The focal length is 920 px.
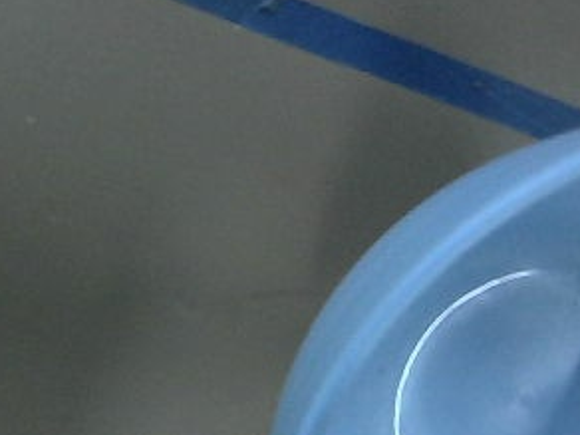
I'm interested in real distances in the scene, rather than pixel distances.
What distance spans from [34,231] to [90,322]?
1.05 inches

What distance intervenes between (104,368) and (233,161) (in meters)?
0.060

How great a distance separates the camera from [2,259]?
0.693 feet

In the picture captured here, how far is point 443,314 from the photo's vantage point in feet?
0.656

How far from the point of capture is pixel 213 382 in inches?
9.13

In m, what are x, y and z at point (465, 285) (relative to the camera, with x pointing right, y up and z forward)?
(0.036, -0.014, 0.197)

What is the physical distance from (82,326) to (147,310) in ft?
0.054

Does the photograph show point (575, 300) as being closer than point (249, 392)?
Yes

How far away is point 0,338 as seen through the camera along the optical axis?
0.216m

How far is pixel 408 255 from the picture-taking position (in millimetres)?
169

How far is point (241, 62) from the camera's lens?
0.693ft

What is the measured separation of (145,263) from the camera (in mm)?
219

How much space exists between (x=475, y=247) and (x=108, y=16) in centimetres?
9.3

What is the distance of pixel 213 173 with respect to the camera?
0.217m

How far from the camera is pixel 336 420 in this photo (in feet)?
0.625

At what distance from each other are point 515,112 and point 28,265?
122 millimetres

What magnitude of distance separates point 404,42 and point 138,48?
6.2cm

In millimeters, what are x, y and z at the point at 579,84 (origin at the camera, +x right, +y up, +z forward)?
(69, 32, 232)

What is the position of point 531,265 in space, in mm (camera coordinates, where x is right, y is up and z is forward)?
(49, -10, 199)

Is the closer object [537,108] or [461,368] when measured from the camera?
[461,368]
